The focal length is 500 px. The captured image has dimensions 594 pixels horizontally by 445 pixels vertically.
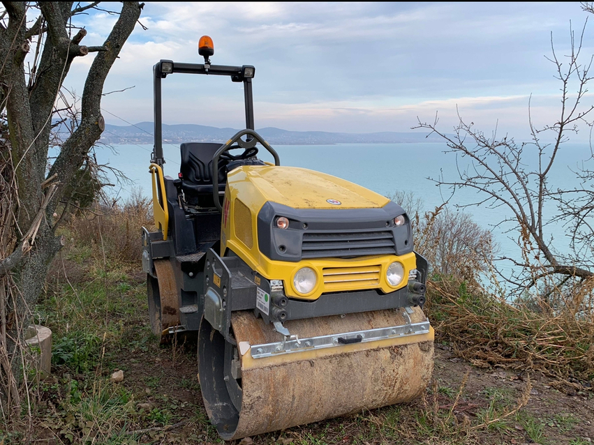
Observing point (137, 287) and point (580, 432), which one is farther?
point (137, 287)

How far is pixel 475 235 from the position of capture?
941 centimetres

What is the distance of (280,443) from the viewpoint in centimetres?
314

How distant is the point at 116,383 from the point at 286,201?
2.13 m

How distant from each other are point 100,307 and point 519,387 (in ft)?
14.1

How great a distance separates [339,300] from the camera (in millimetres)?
3009

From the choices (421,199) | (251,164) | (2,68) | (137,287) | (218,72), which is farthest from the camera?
(421,199)

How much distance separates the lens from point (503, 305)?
502 cm

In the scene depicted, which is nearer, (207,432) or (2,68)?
(2,68)

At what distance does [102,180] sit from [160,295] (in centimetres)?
119

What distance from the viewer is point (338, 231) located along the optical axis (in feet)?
9.82

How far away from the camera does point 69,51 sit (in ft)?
9.71

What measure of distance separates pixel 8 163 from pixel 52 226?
0.63 metres

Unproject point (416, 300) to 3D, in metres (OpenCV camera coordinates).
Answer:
(0.76, 0.50, 3.22)

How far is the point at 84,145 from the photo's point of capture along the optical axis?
11.1ft

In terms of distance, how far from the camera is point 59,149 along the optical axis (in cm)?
354

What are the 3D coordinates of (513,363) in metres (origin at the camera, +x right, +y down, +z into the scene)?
(1.90, 1.23, 4.43)

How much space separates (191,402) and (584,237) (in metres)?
4.35

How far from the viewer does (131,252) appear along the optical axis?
795 centimetres

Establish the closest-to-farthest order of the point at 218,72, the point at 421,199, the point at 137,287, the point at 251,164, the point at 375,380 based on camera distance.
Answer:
the point at 375,380 < the point at 251,164 < the point at 218,72 < the point at 137,287 < the point at 421,199

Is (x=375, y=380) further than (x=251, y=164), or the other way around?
(x=251, y=164)

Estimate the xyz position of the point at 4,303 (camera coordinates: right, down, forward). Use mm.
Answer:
(-1791, 494, 3013)

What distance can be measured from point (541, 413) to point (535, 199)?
283 centimetres
